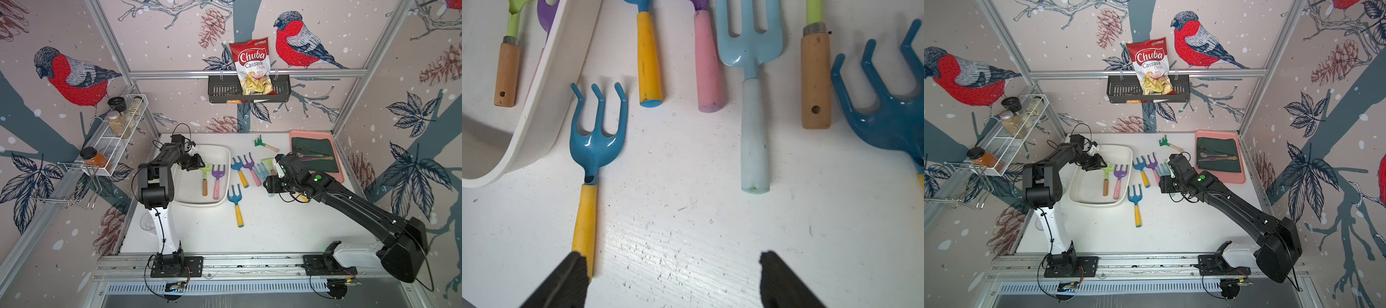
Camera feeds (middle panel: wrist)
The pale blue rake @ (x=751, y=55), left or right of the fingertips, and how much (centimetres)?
Close to 8.3 centimetres to the right.
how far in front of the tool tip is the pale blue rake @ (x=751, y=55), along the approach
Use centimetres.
19.0 centimetres in the pointing direction.
